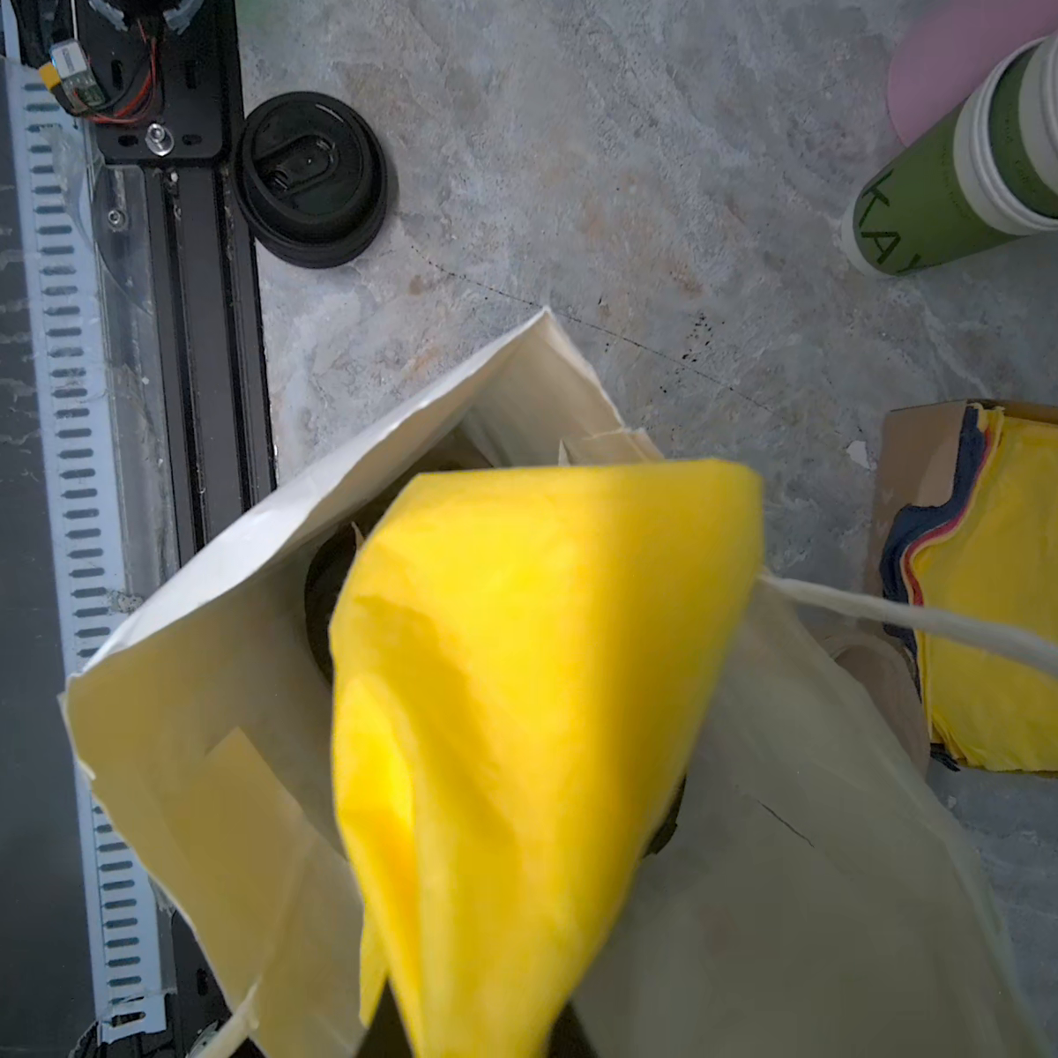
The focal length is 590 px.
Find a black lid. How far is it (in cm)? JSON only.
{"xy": [312, 182], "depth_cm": 34.3}
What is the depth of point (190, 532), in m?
0.36
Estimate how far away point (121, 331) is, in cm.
35.2
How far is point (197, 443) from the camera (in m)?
0.36
